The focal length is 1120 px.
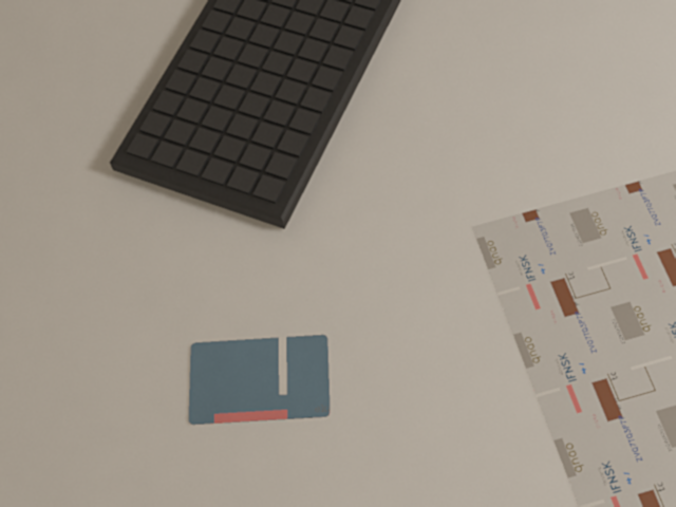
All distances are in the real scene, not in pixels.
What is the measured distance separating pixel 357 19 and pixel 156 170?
18.0cm

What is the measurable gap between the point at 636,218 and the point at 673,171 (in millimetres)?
44

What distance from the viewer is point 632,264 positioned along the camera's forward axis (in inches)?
27.60

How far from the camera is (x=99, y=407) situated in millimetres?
682

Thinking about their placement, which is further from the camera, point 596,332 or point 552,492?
point 596,332

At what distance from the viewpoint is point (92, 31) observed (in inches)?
32.48

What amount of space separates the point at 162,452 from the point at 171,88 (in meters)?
0.257

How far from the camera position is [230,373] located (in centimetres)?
68.6

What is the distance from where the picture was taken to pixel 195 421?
672mm

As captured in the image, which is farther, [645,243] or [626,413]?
[645,243]

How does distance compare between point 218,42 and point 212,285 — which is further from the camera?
point 218,42

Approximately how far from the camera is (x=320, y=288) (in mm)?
710

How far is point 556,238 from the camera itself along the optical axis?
0.714 metres

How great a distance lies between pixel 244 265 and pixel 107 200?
110 mm

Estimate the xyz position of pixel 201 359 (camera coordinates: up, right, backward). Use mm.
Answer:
(-66, -85, -692)

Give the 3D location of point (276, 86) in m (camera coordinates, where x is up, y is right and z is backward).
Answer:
(0.115, -0.043, -0.767)

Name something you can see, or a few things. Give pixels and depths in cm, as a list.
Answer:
- card (259, 379): 68.2 cm

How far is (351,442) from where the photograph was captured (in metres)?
0.660
